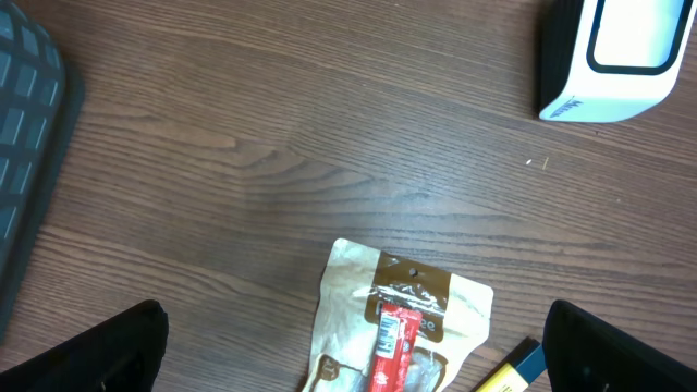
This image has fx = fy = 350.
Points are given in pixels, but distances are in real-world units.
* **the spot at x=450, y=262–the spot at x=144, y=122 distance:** 31.7 cm.
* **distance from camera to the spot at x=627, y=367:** 6.4 cm.
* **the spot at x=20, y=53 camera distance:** 26.2 cm.
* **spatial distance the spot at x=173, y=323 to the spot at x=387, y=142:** 26.1 cm.
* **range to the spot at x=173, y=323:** 32.5 cm.
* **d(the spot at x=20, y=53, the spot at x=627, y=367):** 38.3 cm.
